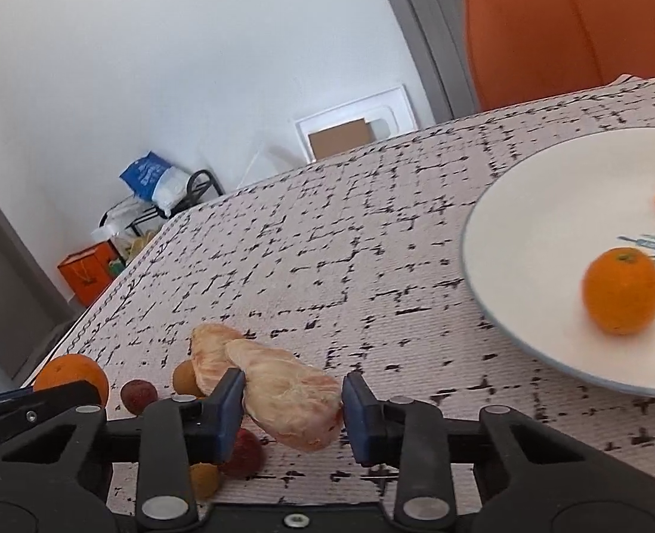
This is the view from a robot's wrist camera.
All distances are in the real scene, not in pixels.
how far the spot at pixel (96,352) from the spot at pixel (577,176)
Round it. -> 16 inches
how far the spot at pixel (512,422) from the spot at pixel (194,288)
Round it. -> 13 inches
how far the spot at pixel (290,435) from the spot at pixel (408,187)
Round it. -> 11 inches
